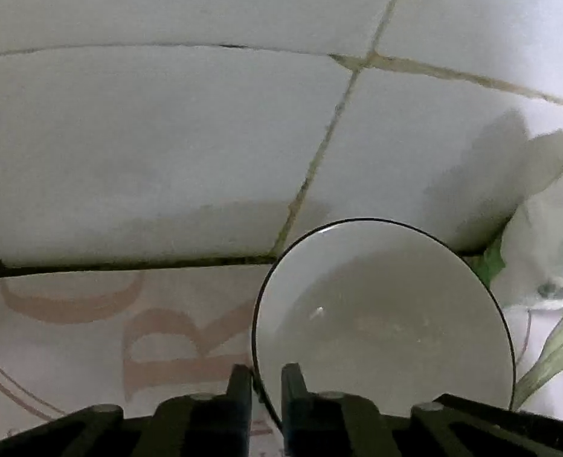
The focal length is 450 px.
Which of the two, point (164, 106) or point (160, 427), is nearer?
point (160, 427)

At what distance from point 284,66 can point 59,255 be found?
14.7 centimetres

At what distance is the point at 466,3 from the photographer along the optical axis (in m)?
0.131

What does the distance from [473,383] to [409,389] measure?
3.0cm

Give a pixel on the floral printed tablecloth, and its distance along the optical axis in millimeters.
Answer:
[47, 357], 187 millimeters

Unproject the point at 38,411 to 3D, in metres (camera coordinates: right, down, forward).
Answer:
(-0.111, 0.082, 0.173)

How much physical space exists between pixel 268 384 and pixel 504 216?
0.632ft

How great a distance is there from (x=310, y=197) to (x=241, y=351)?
3.22 inches

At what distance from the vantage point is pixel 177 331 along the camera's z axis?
0.213m

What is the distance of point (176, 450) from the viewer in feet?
0.241

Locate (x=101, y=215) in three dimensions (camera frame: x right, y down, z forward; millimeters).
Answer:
(-81, -7, 195)

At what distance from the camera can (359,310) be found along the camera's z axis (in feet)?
0.670

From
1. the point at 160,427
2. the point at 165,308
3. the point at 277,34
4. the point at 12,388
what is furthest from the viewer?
the point at 165,308

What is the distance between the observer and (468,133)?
0.192 m

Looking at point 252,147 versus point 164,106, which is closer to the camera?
point 164,106

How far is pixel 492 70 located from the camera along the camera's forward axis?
160 mm

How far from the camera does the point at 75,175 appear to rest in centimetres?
16.9

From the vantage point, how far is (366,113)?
173 mm
